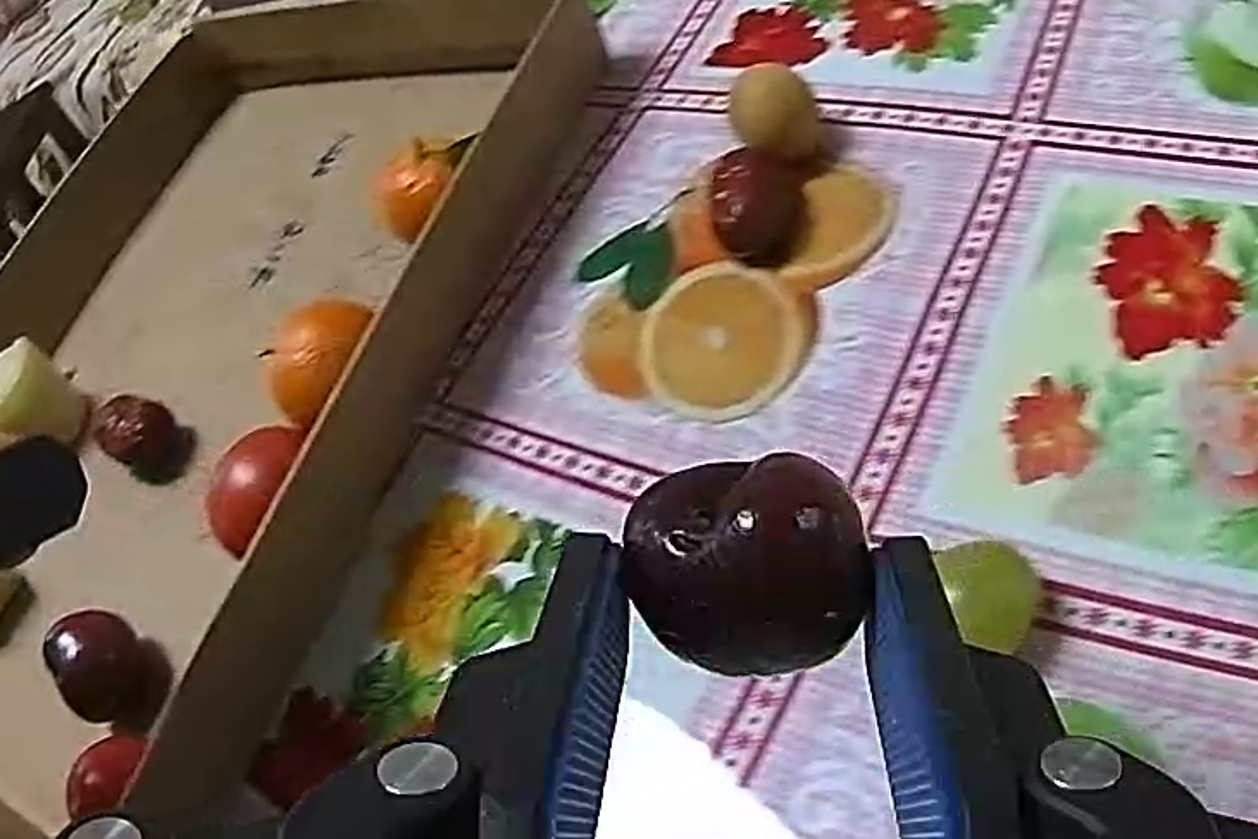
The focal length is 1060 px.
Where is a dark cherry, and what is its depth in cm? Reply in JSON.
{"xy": [743, 557], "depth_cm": 10.9}
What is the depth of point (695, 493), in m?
0.119
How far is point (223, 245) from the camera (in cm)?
34.7
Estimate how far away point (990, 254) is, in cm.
24.4
